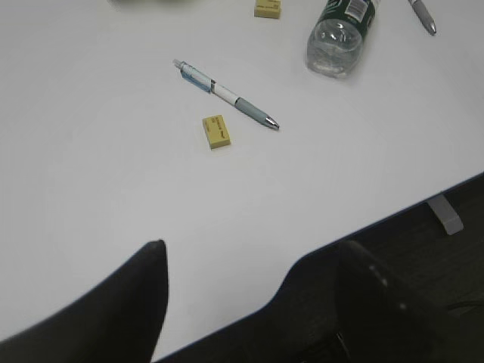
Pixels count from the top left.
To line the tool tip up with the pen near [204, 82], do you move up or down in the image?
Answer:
up
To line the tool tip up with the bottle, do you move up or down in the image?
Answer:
up
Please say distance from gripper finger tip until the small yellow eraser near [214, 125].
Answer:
27.5 centimeters
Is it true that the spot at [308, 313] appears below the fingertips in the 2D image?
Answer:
yes
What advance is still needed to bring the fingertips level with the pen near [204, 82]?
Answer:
31.9 centimeters
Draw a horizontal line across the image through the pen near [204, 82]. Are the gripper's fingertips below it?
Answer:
yes
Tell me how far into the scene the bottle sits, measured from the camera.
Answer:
39.5 centimeters
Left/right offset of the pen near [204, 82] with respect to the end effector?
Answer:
left: 4.6 centimeters
